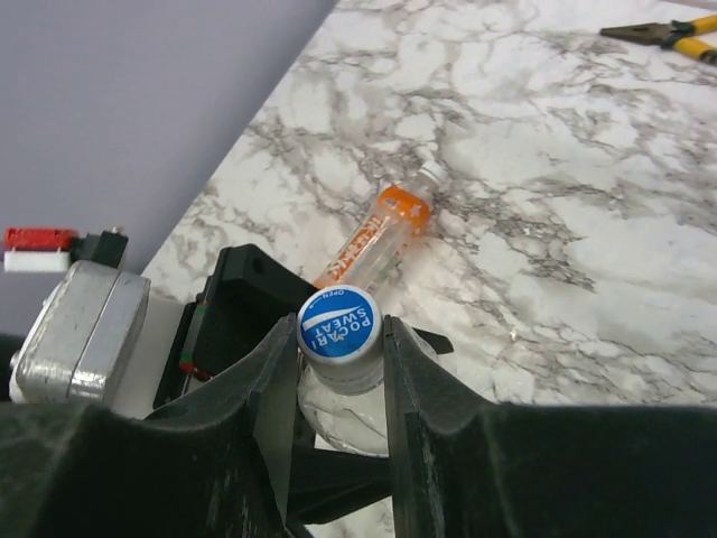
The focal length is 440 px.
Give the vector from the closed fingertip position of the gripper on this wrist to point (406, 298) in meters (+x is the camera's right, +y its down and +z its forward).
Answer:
(0.056, 0.011, 0.355)

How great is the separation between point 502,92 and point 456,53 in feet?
0.315

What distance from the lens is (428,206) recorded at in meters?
0.485

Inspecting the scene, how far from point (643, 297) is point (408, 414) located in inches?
16.74

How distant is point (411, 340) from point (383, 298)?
1.305 ft

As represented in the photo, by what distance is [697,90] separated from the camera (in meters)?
0.445

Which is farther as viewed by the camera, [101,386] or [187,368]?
[187,368]

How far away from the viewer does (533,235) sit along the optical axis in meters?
0.468

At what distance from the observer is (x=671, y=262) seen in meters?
0.409

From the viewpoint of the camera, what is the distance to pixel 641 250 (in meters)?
0.422

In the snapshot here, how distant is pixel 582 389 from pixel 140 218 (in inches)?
25.49

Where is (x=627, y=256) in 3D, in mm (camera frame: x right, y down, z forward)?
(260, -16, 425)

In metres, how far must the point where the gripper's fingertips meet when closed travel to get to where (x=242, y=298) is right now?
0.075

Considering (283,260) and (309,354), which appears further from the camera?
(283,260)

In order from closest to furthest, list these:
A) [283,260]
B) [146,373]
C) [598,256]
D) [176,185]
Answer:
[146,373], [598,256], [283,260], [176,185]

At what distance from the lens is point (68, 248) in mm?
147

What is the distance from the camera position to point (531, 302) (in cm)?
44.9

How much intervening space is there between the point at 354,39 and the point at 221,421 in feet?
2.314

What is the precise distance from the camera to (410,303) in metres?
0.501

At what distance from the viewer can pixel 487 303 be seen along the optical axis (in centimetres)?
46.6

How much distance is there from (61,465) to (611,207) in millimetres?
504

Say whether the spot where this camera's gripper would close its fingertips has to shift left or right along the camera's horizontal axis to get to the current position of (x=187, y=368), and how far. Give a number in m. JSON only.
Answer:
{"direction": "left", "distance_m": 0.065}

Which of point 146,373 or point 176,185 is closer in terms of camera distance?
point 146,373

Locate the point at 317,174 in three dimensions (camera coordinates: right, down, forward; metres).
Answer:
(-0.062, -0.136, 0.611)

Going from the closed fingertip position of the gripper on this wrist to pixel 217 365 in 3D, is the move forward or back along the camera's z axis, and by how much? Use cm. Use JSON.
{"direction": "forward", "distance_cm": 3.4}

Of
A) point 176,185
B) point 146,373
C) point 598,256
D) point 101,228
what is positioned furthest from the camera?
point 176,185

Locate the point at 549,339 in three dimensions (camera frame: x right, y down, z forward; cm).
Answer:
(18.5, 6.6, 43.2)
